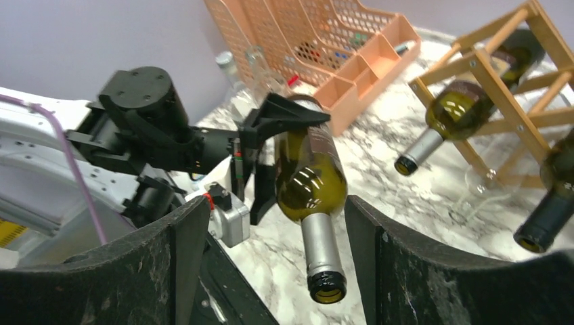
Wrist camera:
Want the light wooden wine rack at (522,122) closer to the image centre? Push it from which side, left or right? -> right
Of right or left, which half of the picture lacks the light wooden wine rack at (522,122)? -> left
